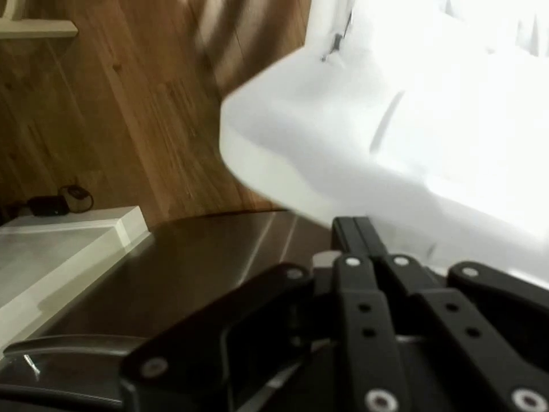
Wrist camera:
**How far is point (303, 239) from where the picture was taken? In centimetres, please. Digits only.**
105.6

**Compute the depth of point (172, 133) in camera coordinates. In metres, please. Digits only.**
1.245

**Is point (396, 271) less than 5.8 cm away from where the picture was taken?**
Nope

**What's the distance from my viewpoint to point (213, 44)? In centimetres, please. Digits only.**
107.3

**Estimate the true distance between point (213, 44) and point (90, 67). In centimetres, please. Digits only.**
41.5

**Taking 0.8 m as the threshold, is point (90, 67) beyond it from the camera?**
Yep

